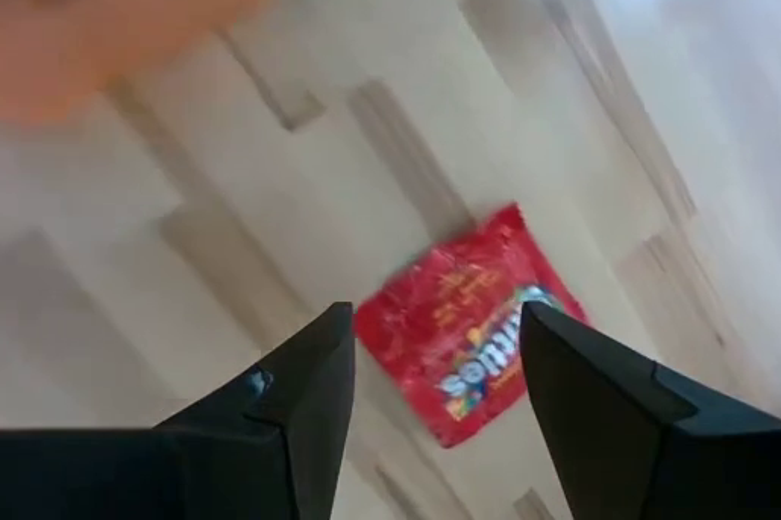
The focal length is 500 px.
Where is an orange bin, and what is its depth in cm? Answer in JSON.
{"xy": [31, 35], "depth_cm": 16.1}
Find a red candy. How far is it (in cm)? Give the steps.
Position in the image: (439, 322)
Edges: (398, 383), (549, 266)
Span in pixels = √((549 - 398)² + (383 - 266)²) = 191 px
True span ≈ 8.1 cm
Distance from the camera = focal length · true span / span in pixels = 500 · 8.1 / 191 = 21.2 cm
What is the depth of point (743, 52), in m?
0.244
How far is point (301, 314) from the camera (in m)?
0.188
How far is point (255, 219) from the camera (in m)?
0.182
